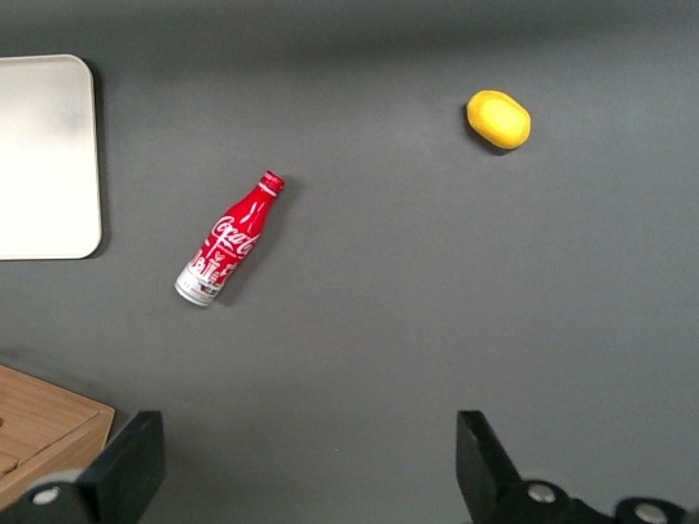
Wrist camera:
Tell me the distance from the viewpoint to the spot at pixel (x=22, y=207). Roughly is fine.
Estimated at 66cm.
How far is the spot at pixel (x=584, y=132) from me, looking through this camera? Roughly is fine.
Around 62cm.
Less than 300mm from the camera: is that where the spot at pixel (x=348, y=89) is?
No.
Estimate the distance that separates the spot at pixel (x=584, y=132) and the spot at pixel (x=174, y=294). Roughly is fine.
Approximately 57cm.
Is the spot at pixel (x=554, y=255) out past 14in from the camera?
Yes.
